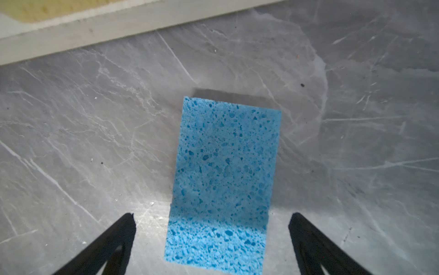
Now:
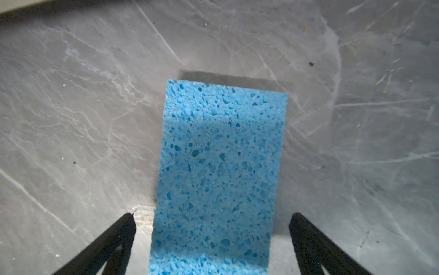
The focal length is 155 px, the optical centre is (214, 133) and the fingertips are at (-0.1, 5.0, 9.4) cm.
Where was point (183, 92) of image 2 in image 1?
[196, 107]
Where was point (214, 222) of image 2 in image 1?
[220, 215]
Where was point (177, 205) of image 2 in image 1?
[189, 200]
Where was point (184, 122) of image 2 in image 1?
[197, 131]
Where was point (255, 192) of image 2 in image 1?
[254, 191]
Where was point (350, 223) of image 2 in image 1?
[335, 220]
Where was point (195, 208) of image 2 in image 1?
[204, 203]
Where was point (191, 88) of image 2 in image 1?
[203, 104]
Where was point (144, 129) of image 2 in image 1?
[161, 136]
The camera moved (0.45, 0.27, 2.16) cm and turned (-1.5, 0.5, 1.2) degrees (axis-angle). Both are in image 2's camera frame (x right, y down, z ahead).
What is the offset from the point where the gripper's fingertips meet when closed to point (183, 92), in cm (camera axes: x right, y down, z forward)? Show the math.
Same point in image 1: (196, 107)
Lens distortion: small
Corrected for the turn = (196, 107) rotated by (1.5, -0.5, -1.2) degrees = (194, 103)
Parallax in x = 194 - 183 = 11 px
Pixels from centre = 194 - 214 = -20 px
Depth = (focal length · move right - pixels from centre · move ahead) / parallax = (155 · 0.45 - (-20) · 2.16) / 11 = (69.75 - (-43.2)) / 11 = 112.95 / 11 = 10.3 cm
Right of the camera = (x - centre x) · depth / focal length = (183 - 214) · 10.3 / 155 = -2.1 cm
Down from the camera = (y - centre y) · depth / focal length = (92 - 133) · 10.3 / 155 = -2.7 cm
Offset = (right, down, depth) - fingertips = (-2.1, -2.7, 10.3) - (-0.1, 5.0, 9.4) = (-2.0, -7.7, 0.9) cm
Would the fingertips close on that exact spot? no
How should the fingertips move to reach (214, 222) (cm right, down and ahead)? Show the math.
Same point in image 1: (220, 215)
Lens distortion: small
Corrected for the turn = (220, 215) rotated by (1.5, -0.5, -1.2) degrees = (220, 210)
Parallax in y = 210 - 222 = -12 px
Pixels from centre = 210 - 133 = 77 px
Depth = (focal length · move down - pixels from centre · move ahead) / parallax = (155 · 0.27 - 77 · 2.16) / (-12) = (41.85 - 166.32) / (-12) = -124.47 / (-12) = 10.4 cm
Right of the camera ≈ 0.0 cm
Down from the camera ≈ 5.7 cm
Offset = (right, down, depth) - fingertips = (0.0, 5.7, 10.4) - (-0.1, 5.0, 9.4) = (0.1, 0.7, 1.0) cm
Would the fingertips close on that exact spot? maybe
